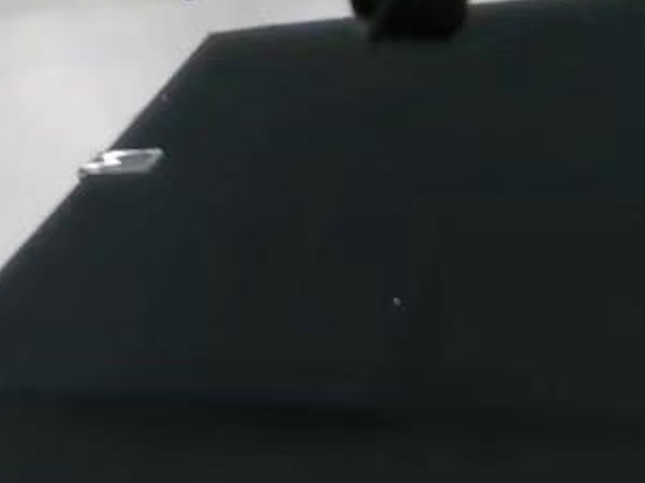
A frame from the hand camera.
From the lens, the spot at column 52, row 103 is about 270.5 centimetres away.
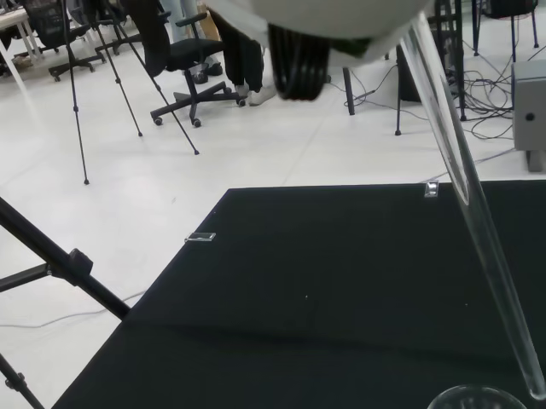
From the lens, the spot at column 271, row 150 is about 286.4 centimetres away.
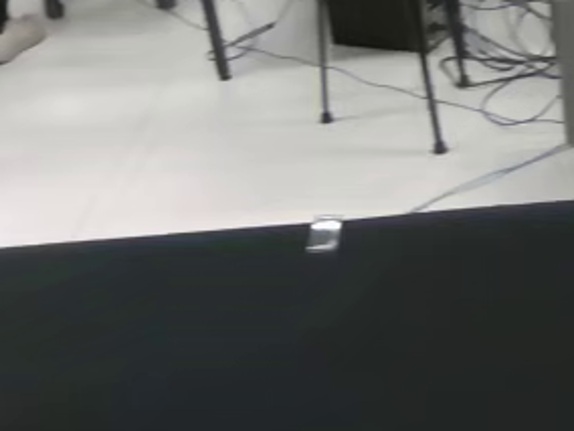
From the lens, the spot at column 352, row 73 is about 305.0 centimetres away.
